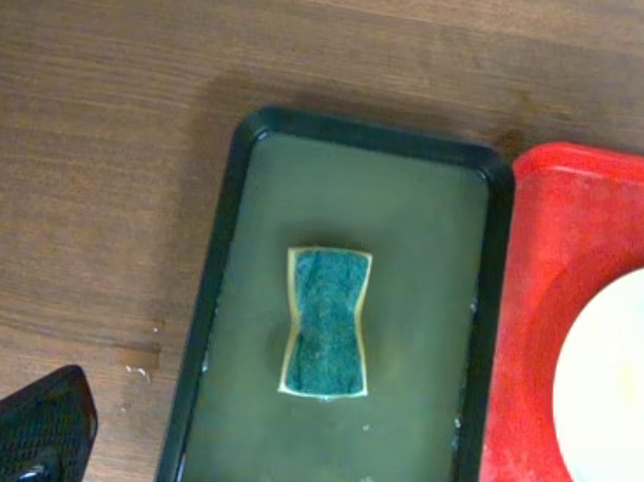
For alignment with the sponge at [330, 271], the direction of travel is left.
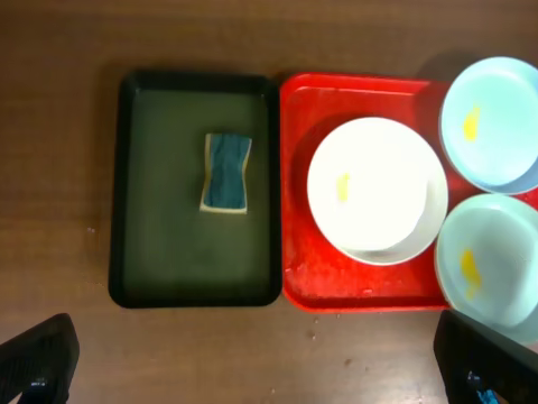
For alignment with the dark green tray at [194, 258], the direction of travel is left.
